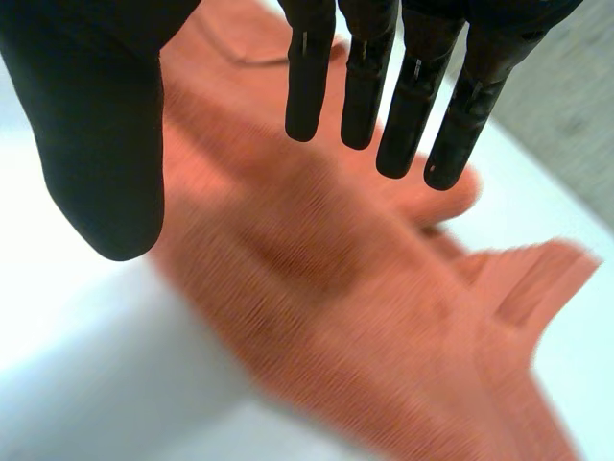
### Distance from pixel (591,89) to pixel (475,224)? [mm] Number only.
338

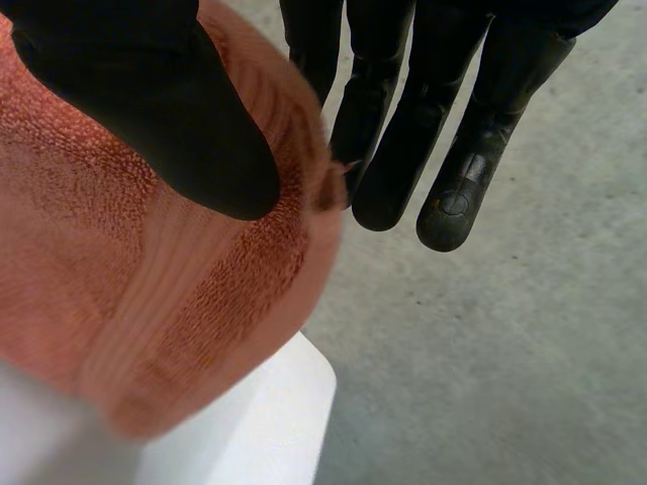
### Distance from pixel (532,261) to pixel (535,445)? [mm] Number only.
357

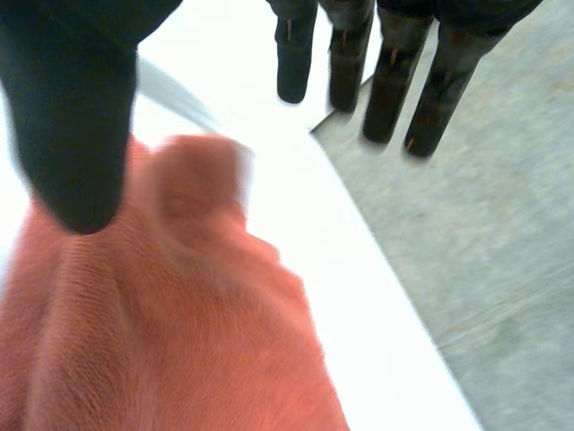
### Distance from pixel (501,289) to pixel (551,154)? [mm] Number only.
223

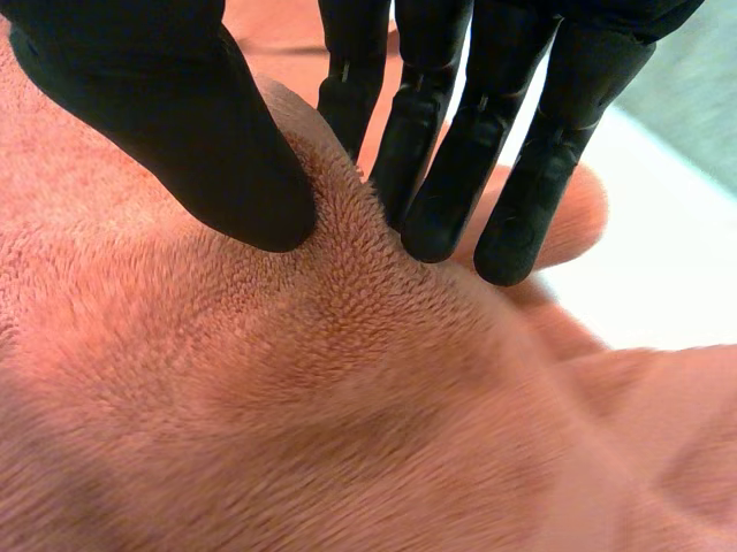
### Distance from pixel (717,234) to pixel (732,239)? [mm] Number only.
16

